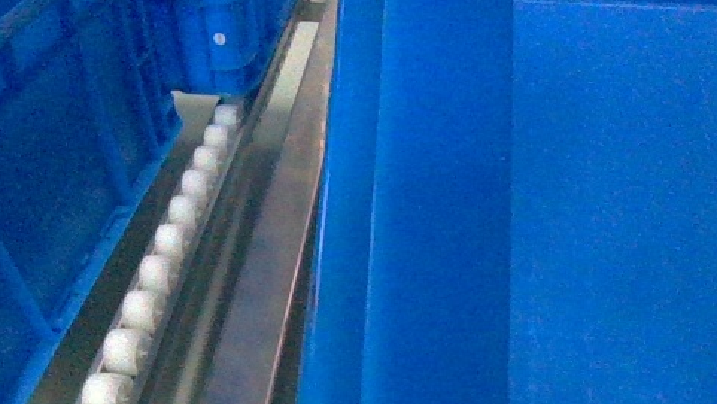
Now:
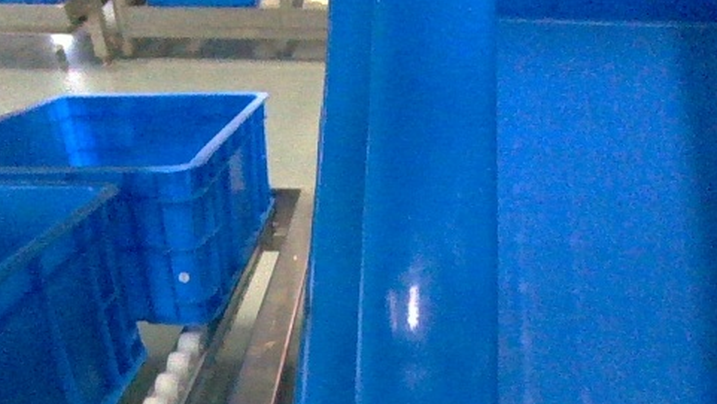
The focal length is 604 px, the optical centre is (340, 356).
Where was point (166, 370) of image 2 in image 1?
[203, 143]
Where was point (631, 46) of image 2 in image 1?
out of view
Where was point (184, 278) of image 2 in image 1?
[219, 39]
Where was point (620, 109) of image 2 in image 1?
out of view
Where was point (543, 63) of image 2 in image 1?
out of view
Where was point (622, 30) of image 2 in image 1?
out of view
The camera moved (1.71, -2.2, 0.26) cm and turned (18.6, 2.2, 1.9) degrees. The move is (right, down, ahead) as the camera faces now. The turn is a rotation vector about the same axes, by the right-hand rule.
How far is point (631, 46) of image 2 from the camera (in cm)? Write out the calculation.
Match in image 1: out of view, so can't triangulate
Depth ≈ 25.6 cm
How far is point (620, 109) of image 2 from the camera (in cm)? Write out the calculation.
Match in image 1: out of view, so can't triangulate
Depth ≈ 24.8 cm
